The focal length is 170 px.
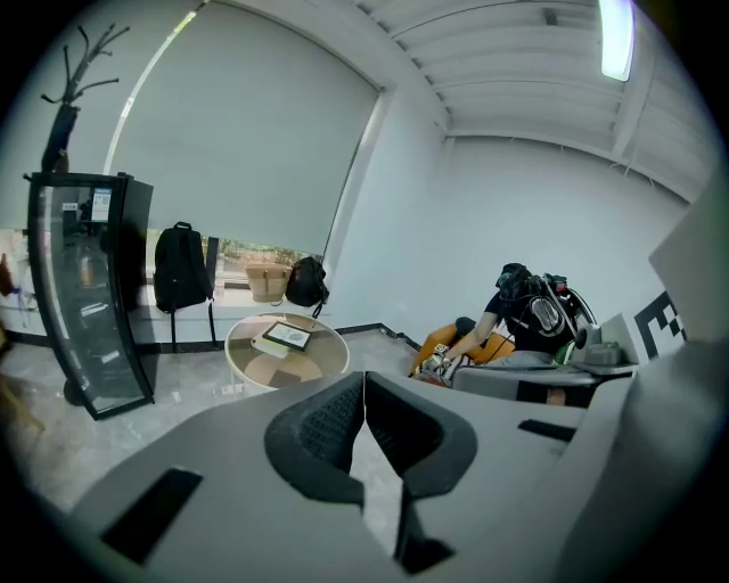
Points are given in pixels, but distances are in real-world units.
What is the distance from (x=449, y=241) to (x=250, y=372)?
212.9 cm

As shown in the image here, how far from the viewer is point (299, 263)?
1.346m

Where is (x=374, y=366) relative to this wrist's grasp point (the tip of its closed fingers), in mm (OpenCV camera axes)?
(104, 683, 1457)

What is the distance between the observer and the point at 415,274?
6.915 feet

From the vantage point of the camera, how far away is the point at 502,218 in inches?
58.08

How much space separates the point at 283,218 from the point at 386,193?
3.230 ft

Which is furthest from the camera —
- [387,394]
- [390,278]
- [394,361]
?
[390,278]

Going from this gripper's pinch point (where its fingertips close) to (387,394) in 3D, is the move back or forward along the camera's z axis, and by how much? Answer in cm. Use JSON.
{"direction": "back", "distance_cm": 3.0}

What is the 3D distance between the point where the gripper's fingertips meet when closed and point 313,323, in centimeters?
106.3

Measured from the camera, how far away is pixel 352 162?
1421 mm

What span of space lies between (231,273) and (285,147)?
3.672 ft

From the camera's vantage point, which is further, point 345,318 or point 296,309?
point 345,318

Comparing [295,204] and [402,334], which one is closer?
[295,204]

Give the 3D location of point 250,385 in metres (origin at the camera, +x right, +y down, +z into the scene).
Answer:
(-0.428, 0.366, 0.538)

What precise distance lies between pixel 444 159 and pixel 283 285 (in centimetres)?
245.3

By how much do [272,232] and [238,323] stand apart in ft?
2.498

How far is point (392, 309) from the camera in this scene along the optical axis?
2303 mm

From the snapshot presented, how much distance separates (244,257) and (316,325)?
912 millimetres

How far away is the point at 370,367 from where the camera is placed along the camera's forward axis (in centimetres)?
153.4

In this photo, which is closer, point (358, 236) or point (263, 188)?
point (263, 188)

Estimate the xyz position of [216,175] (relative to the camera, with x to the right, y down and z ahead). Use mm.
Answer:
(-952, -745, 803)

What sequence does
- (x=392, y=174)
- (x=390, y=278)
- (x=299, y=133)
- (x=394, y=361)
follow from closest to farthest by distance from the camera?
(x=299, y=133) < (x=392, y=174) < (x=394, y=361) < (x=390, y=278)

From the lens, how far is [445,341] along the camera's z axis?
138.0cm

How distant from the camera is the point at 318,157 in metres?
1.202

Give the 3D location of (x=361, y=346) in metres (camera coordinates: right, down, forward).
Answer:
(-0.010, 0.625, 1.818)

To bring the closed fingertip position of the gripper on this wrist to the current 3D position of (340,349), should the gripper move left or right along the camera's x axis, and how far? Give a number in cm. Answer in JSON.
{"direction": "left", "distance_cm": 13.3}

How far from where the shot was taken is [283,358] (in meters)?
0.706
